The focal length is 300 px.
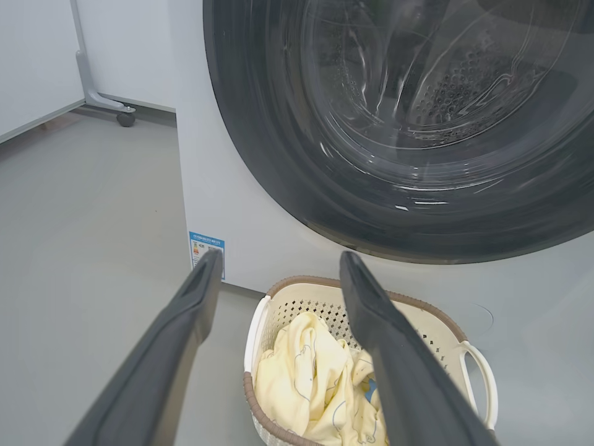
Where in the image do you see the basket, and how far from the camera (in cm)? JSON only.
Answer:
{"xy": [311, 298], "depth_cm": 47.2}

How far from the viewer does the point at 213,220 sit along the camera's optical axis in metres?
0.47

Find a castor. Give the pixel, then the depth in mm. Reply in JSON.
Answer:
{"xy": [124, 116], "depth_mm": 983}

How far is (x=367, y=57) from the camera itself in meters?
0.33

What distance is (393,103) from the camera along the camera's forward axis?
361 mm

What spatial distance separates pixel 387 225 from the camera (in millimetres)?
381

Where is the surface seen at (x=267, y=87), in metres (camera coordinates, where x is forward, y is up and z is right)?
(0.314, 0.141, -0.031)

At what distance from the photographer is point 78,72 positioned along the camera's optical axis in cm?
90.2

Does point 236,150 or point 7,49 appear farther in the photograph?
point 7,49

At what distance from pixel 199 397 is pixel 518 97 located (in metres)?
0.56

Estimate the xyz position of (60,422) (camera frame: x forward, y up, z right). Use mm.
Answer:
(380, -266, -313)

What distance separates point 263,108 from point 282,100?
2.2 centimetres

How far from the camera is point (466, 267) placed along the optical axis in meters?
0.43

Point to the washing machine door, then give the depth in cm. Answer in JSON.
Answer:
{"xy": [267, 154], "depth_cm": 35.4}

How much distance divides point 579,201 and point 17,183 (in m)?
1.07

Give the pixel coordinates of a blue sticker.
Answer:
[206,246]

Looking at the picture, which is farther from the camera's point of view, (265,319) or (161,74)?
(161,74)

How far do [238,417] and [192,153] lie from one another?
370 mm

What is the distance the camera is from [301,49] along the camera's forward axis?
30.7cm

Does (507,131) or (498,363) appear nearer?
(507,131)

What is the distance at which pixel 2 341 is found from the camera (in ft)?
1.44
